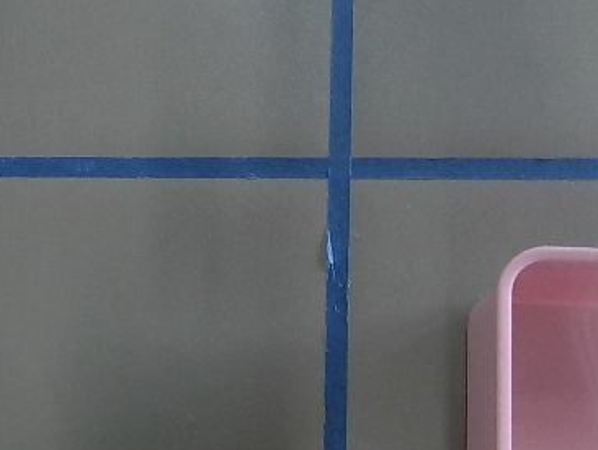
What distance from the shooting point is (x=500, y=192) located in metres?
0.34

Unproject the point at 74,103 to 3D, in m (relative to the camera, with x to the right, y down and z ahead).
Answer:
(-0.108, -0.058, 0.357)

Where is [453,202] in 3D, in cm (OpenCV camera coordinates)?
(6.9, -1.0, 34.4)

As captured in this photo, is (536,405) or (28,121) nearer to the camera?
(536,405)

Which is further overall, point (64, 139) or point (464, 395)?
point (64, 139)

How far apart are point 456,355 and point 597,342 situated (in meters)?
0.06

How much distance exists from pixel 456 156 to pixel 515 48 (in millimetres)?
57

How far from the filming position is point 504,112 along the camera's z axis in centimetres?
34.9

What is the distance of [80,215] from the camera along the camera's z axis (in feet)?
1.14

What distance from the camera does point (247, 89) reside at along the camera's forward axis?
355 millimetres

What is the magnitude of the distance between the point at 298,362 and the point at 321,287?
0.115ft

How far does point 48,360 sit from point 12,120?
11.7 cm

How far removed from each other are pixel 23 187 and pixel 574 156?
0.830ft

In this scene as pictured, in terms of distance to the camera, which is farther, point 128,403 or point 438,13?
point 438,13

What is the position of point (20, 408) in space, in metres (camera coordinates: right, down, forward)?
(-0.127, 0.084, 0.336)

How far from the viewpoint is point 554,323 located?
332 mm

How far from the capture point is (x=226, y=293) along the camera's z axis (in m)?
0.34

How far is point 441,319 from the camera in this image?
0.34 metres

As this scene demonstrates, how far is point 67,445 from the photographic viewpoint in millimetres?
333

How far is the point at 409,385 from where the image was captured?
333 mm

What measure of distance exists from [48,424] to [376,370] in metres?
0.15
